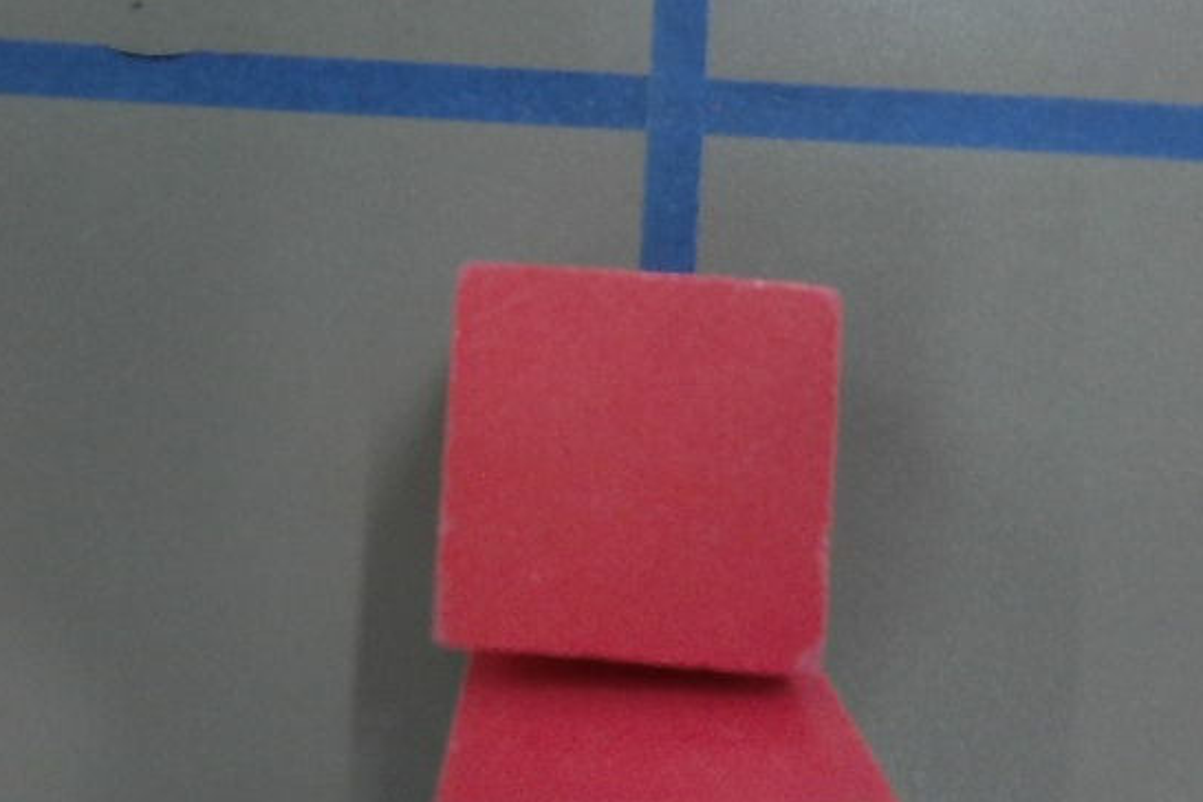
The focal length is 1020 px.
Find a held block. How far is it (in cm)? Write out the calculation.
Pixel: (657, 770)
Opposite edges: (443, 766), (878, 766)
Size in the image = 878 − 443 = 435 px
True size ≈ 5.0 cm
Depth = focal length × true size / size in the image = 1020 × 5.0 / 435 = 11.7 cm
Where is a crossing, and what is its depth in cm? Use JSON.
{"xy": [681, 98], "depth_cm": 18.2}
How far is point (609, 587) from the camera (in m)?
0.130
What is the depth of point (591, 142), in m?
0.183
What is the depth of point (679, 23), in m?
0.183
